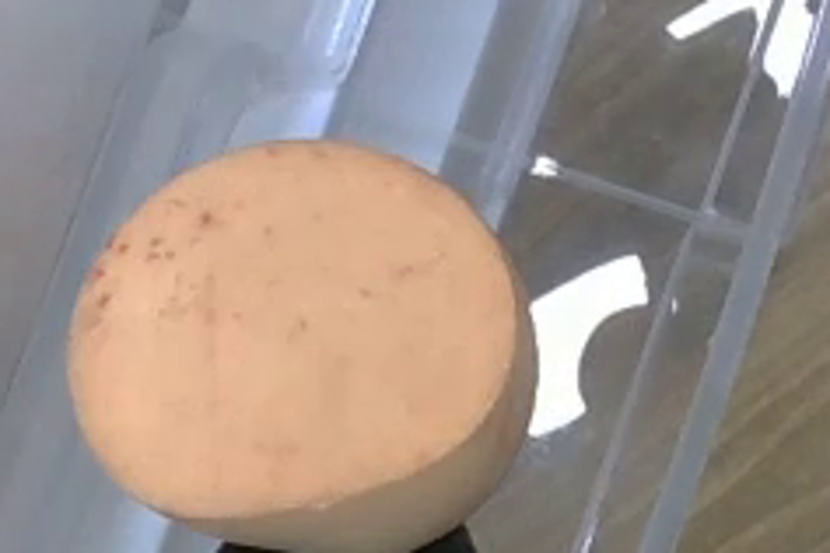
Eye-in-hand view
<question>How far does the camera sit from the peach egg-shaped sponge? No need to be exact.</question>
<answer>4 inches</answer>
